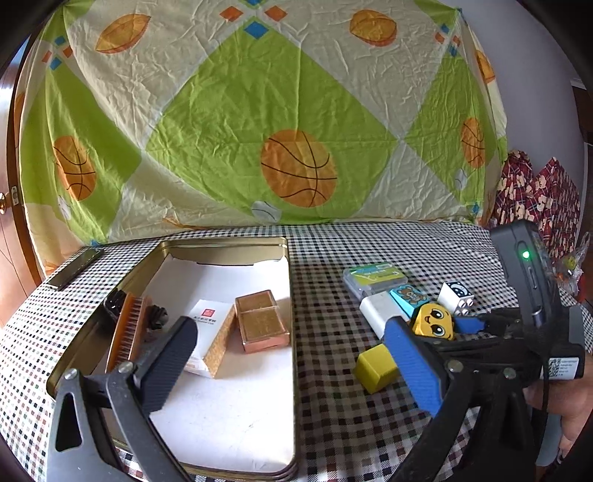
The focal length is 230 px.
The depth gap between the brown comb located at column 128, row 330 and the farther copper box located at column 261, row 321 is 5.6 cm.
The distance from the camera to the gold tin located at column 247, row 408 is 13.9 cm.
From the copper box located at column 261, row 321 to the small yellow cube located at column 375, row 367 it is 11.1 cm.
The distance between the lens and the spot at column 261, row 133 is 37.5 cm.
The z-distance from the camera to the small yellow cube located at column 375, row 367 is 14.9 cm.
The spot at column 302, row 149 sits deeper in the scene than the spot at column 444, row 377, by 34.4 cm.
Of the white card box located at column 206, row 334 and the spot at column 218, row 292, the more distant from the viewpoint is the spot at column 218, row 292.
